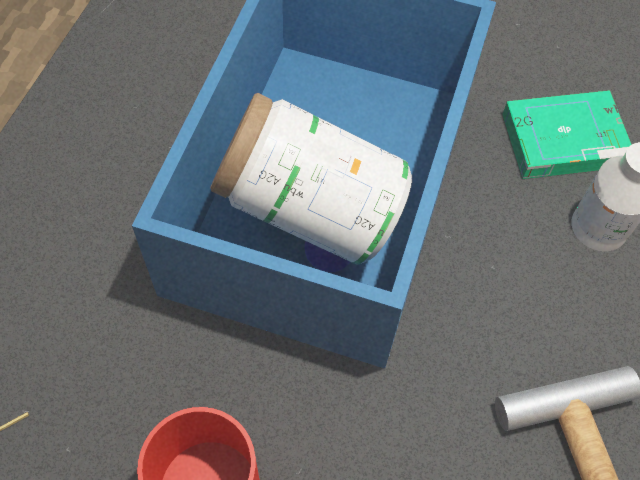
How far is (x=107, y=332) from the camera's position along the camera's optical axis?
2.192 feet

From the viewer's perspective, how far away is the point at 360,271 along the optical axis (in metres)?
0.697

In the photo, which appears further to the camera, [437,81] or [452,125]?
[437,81]

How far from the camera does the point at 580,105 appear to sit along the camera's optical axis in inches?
30.11

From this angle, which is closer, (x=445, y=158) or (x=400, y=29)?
(x=445, y=158)

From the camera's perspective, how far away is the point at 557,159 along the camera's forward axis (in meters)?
0.735

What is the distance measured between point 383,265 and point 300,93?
0.199 metres

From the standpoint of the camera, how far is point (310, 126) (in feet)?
1.904

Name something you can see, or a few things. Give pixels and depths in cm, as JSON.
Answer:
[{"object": "box", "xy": [565, 133], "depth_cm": 74.9}]

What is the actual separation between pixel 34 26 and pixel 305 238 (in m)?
1.235

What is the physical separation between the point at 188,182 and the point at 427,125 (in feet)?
0.824

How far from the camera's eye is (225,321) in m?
0.675

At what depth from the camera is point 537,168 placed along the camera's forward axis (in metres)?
0.736

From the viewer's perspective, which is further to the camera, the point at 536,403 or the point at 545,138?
the point at 545,138

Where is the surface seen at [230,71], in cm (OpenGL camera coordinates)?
(-7.3, 13.8, -66.5)

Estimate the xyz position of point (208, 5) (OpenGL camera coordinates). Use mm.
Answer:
(-115, 243, -842)

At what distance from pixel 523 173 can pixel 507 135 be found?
0.048 metres

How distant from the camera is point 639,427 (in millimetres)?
641
